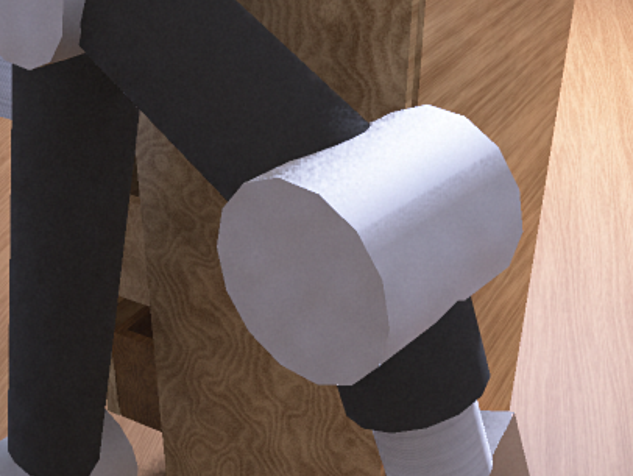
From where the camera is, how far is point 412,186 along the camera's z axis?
0.34 meters

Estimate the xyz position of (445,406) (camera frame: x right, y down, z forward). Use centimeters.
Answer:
(5.0, 6.6, 37.2)

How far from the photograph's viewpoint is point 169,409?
704 mm

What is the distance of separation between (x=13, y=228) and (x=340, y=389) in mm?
245

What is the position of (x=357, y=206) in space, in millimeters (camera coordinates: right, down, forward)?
(14, -11, 326)

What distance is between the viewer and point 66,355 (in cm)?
59.0

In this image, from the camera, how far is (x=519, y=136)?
27.47 inches

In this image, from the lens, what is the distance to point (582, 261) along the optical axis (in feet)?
4.11

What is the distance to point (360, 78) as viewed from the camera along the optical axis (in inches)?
19.71

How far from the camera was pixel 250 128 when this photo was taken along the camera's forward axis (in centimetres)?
37.3

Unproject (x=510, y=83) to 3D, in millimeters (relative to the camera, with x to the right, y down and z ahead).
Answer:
(130, -103, 640)

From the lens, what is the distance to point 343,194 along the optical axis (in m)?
0.33

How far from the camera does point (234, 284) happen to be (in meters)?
0.37
